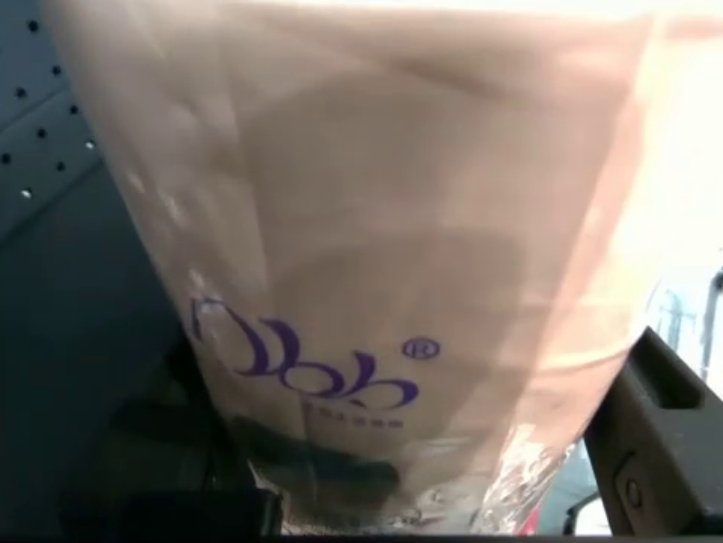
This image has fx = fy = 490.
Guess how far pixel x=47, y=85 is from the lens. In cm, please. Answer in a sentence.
Pixel x=47, y=85 appears at a camera distance of 29.1 cm.
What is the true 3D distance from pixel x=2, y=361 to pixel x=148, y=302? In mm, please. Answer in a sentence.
The Euclidean distance from pixel x=2, y=361 to pixel x=148, y=302 measures 70 mm.
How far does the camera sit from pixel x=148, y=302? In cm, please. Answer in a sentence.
The z-distance from the camera to pixel x=148, y=302 is 26.3 cm.
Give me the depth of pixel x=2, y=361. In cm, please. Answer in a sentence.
In this image, the depth of pixel x=2, y=361 is roughly 23.9 cm.
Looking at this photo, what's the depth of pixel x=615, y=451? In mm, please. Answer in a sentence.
In camera coordinates, pixel x=615, y=451 has a depth of 86 mm.
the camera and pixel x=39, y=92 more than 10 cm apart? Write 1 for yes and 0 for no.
1
